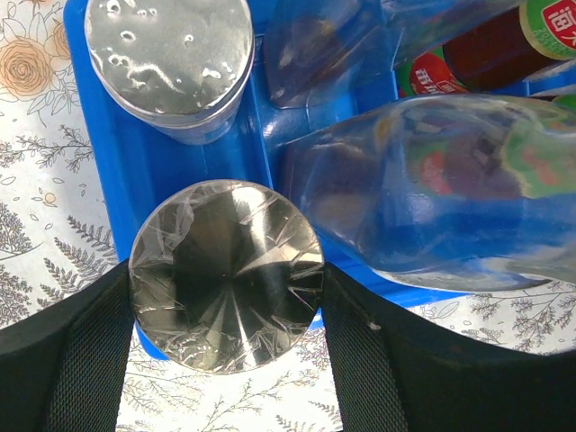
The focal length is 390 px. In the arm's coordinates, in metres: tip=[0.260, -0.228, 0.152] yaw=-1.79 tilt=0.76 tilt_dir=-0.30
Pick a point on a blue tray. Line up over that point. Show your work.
Blue tray: at (148, 166)
Going straight down, the gripper lands at: (231, 268)
Gap right in the image: about -0.050 m
Gap up in the image: about 0.042 m
Image right, in the arm's axes = (cos(yaw), sin(yaw)) = (cos(-1.79), sin(-1.79)) = (-0.217, -0.976)
Image up, in the arm's axes = (-sin(yaw), cos(yaw)) = (0.976, -0.217)
Move = gap right * image right + gap up * image up = -0.050 * (-0.217, -0.976) + 0.042 * (0.976, -0.217) = (0.052, 0.040) m
New position = tip + move = (0.260, -0.228) + (0.052, 0.040) = (0.312, -0.188) m
Length of the move = sqrt(0.052^2 + 0.040^2) = 0.066 m
Lined up before moving (within 0.02 m)? 0.066 >= 0.02, so no
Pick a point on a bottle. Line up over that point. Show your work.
Bottle: at (453, 184)
Going straight down, the gripper lands at: (231, 268)
Gap right in the image: about 0.047 m
Gap up in the image: about 0.034 m
Image right, in the arm's axes = (cos(yaw), sin(yaw)) = (cos(-1.79), sin(-1.79)) = (-0.217, -0.976)
Image up, in the arm's axes = (-sin(yaw), cos(yaw)) = (0.976, -0.217)
Move = gap right * image right + gap up * image up = 0.047 * (-0.217, -0.976) + 0.034 * (0.976, -0.217) = (0.023, -0.053) m
New position = tip + move = (0.260, -0.228) + (0.023, -0.053) = (0.283, -0.281) m
Length of the move = sqrt(0.023^2 + (-0.053)^2) = 0.058 m
Lined up before moving (within 0.02 m)? 0.058 >= 0.02, so no
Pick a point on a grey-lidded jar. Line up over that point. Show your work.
Grey-lidded jar: at (169, 47)
Going straight down, the gripper lands at: (231, 268)
Gap right in the image: about -0.022 m
Gap up in the image: about 0.078 m
Image right, in the arm's axes = (cos(yaw), sin(yaw)) = (cos(-1.79), sin(-1.79)) = (-0.217, -0.976)
Image up, in the arm's axes = (-sin(yaw), cos(yaw)) = (0.976, -0.217)
Move = gap right * image right + gap up * image up = -0.022 * (-0.217, -0.976) + 0.078 * (0.976, -0.217) = (0.081, 0.005) m
New position = tip + move = (0.260, -0.228) + (0.081, 0.005) = (0.341, -0.223) m
Length of the move = sqrt(0.081^2 + 0.005^2) = 0.081 m
Lined up before moving (within 0.02 m)? 0.081 >= 0.02, so no
